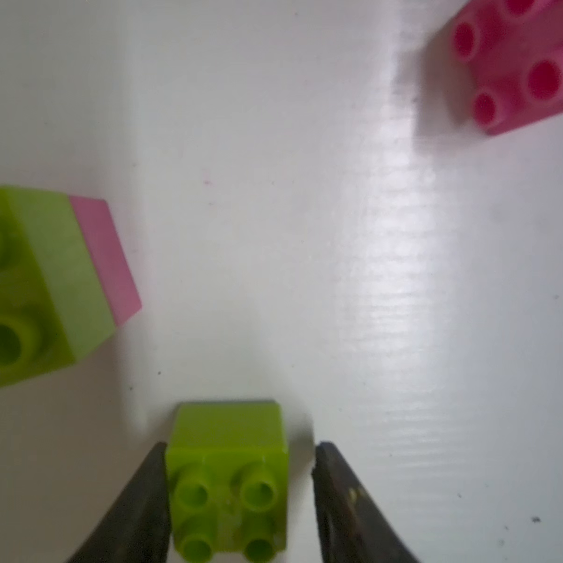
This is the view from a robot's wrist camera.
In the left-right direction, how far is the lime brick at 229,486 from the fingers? 0.4cm left
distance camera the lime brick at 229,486 8.1cm
